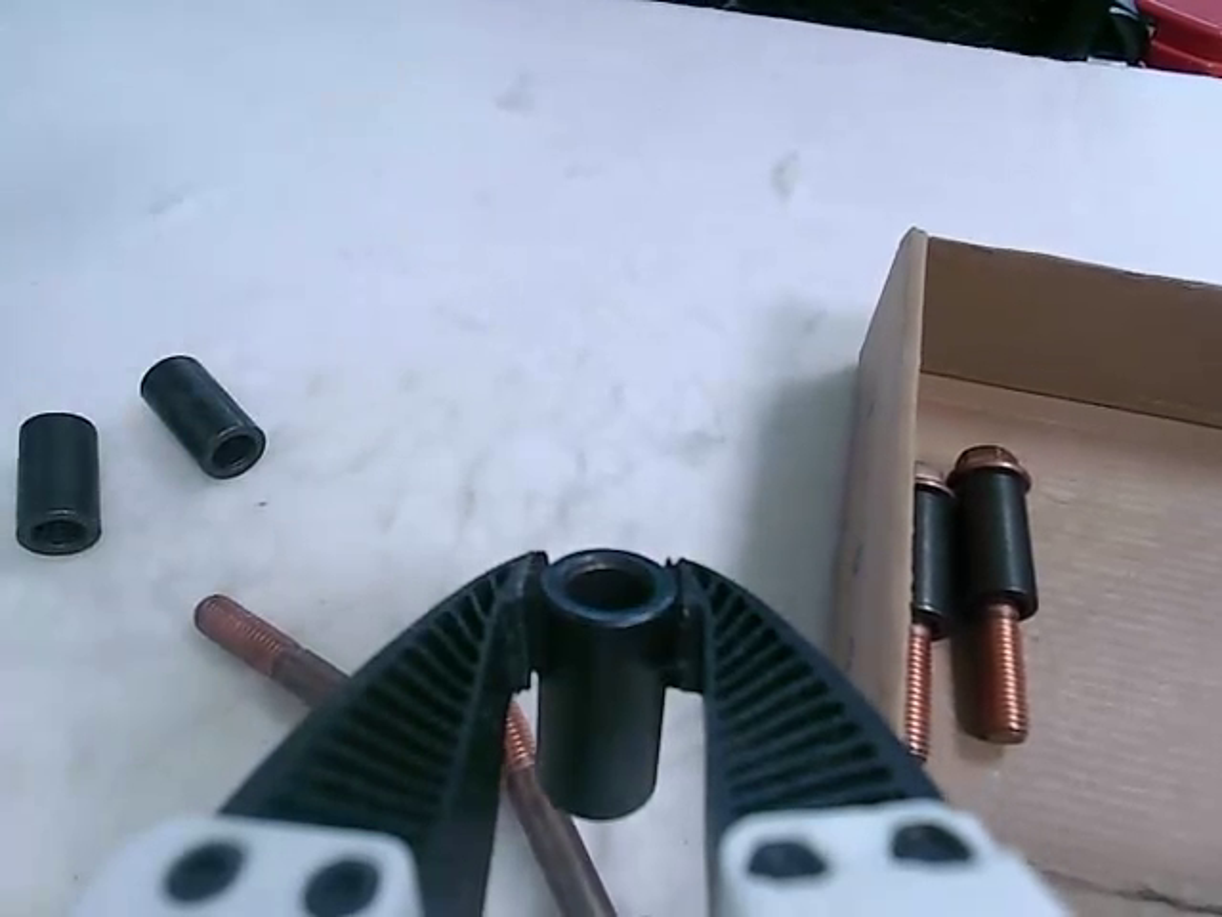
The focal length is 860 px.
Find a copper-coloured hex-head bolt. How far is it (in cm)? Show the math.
Location: (990, 486)
Endpoints: (987, 445), (1006, 743)
Apparent size = √((1006 - 987)² + (743 - 445)²) = 299 px
Actual size ≈ 7.4 cm
Distance = focal length · actual size / apparent size = 860 · 7.4 / 299 = 21.3 cm
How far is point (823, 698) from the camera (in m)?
0.10
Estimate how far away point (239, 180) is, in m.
0.31
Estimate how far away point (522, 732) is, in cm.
19.1
